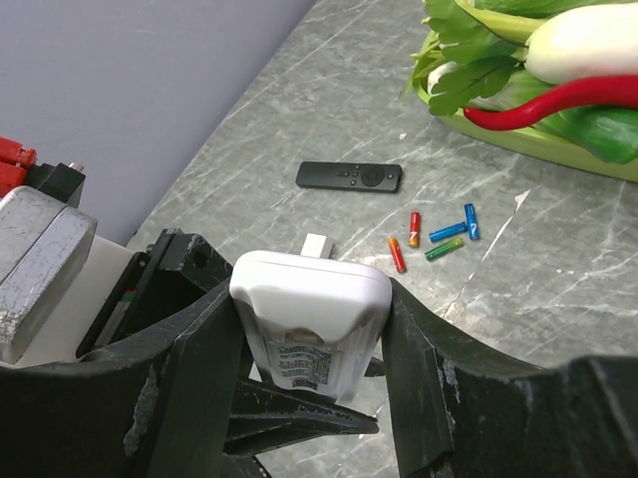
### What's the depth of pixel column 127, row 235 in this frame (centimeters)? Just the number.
70.8

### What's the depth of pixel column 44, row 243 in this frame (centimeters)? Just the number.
11.6

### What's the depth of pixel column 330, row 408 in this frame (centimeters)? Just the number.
17.9

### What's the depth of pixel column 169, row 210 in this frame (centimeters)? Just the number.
66.6

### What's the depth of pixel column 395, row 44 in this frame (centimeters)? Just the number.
60.4

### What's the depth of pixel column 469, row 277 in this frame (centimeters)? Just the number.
43.0

